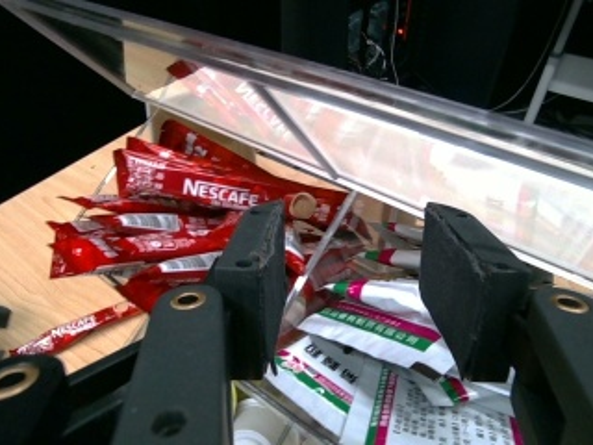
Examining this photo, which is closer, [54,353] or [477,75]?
[54,353]

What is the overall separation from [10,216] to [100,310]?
0.780 ft

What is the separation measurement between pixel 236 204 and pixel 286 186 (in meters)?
0.028

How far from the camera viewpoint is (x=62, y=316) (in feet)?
1.404

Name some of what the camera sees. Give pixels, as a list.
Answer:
- raised lid (447, 130)

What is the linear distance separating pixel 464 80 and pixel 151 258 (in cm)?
166.6

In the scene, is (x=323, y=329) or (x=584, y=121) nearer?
(x=323, y=329)

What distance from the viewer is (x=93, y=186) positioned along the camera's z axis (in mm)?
578

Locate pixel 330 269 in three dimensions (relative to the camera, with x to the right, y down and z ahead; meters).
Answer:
(0.016, 0.022, 0.186)

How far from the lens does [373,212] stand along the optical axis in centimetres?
19.6

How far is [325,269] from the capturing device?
184 millimetres

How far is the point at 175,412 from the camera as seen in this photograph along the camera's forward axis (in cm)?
5.1

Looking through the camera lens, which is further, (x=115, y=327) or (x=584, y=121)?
(x=584, y=121)

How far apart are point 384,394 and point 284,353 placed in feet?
0.142

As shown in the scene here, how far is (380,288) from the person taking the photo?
16.5cm

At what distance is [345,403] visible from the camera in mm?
152

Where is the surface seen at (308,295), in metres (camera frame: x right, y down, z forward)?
(0.006, 0.034, 0.185)

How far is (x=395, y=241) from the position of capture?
0.188 metres
